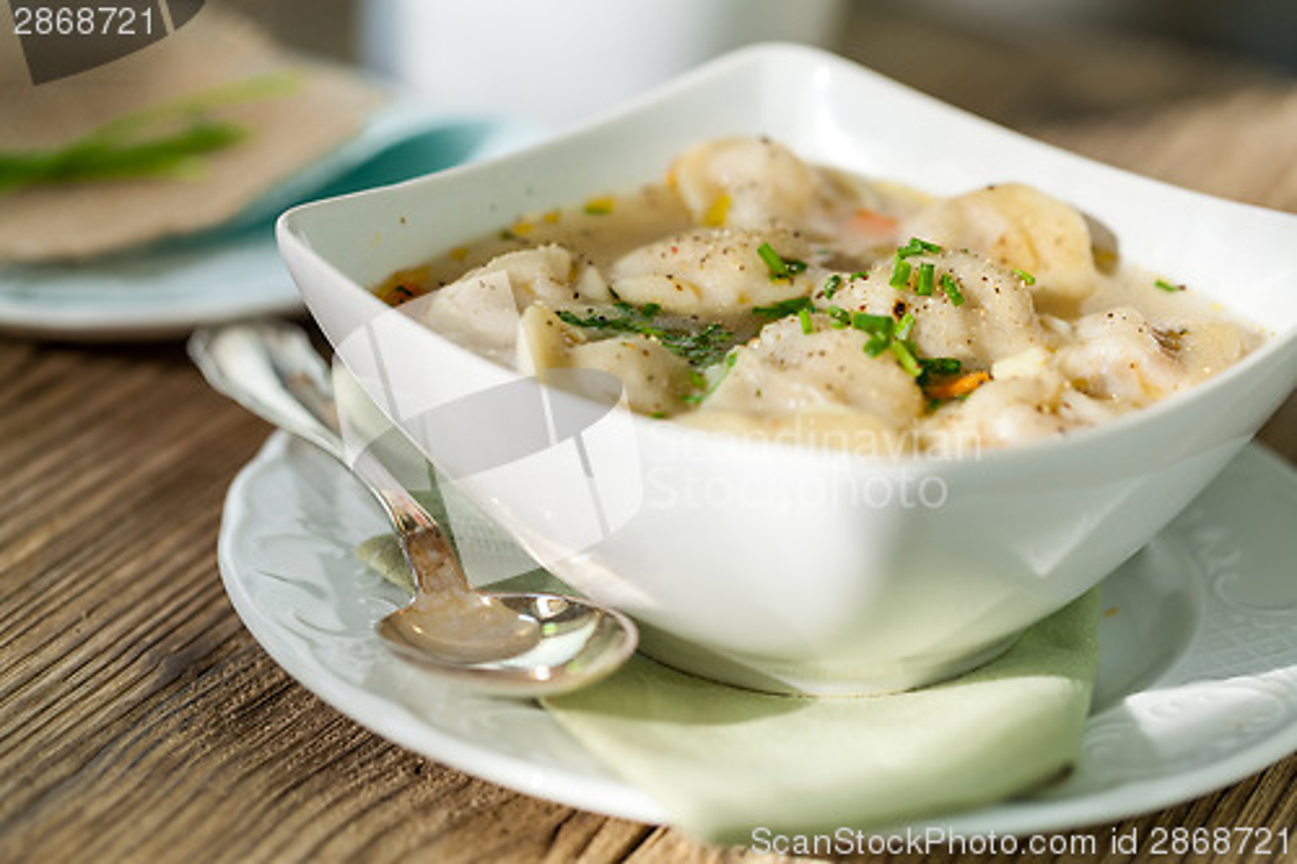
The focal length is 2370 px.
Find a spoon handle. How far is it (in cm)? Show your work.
Pixel: (315, 419)
Opposite edges: (221, 325), (470, 590)
Size in the image = √((470 - 221)² + (590 - 325)²) = 364 px
Actual size ≈ 8.5 cm
Distance = focal length · actual size / size in the image = 2370 · 8.5 / 364 = 55.3 cm
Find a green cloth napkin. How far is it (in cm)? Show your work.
Pixel: (831, 735)
Opposite edges: (359, 553), (1080, 735)
Size in the image = √((1080 - 359)² + (735 - 553)²) = 744 px
Actual size ≈ 13.4 cm
Distance = focal length · actual size / size in the image = 2370 · 13.4 / 744 = 42.7 cm
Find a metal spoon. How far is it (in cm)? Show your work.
Pixel: (439, 582)
Opposite edges: (211, 328), (564, 691)
Size in the image = √((564 - 211)² + (691 - 328)²) = 506 px
Actual size ≈ 9.9 cm
Distance = focal length · actual size / size in the image = 2370 · 9.9 / 506 = 46.4 cm
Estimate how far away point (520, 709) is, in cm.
44.2
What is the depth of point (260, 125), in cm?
70.6
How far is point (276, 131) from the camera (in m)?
0.702
